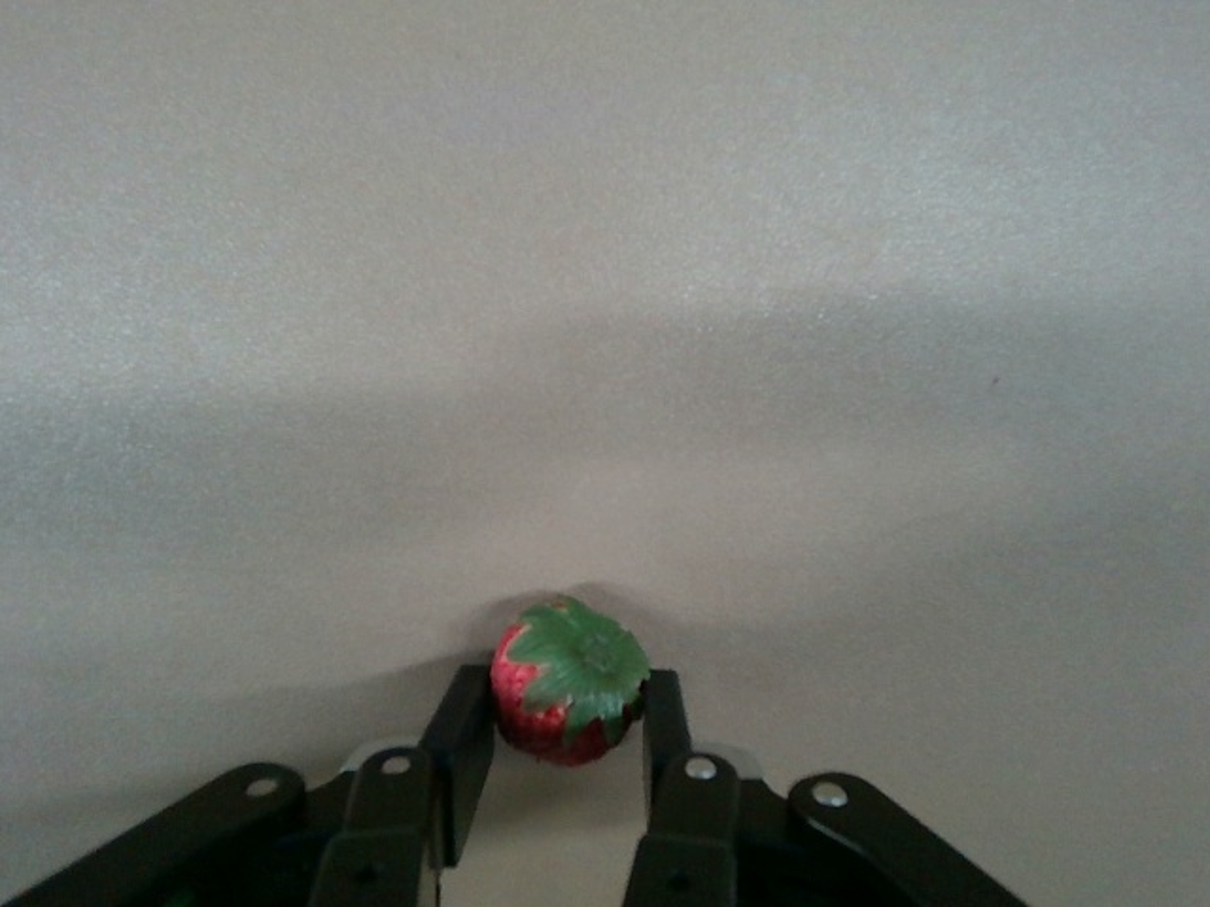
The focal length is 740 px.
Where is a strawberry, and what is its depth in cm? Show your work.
Location: (570, 669)
Opposite edges: (532, 752), (601, 614)
Span in pixels = sqrt((601 - 532)**2 + (752 - 614)**2) = 154 px
True span ~ 3.0 cm
Depth = focal length * true span / span in pixels = 740 * 3.0 / 154 = 14.4 cm
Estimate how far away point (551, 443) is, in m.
0.155
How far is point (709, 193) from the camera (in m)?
0.150
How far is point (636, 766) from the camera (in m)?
0.168
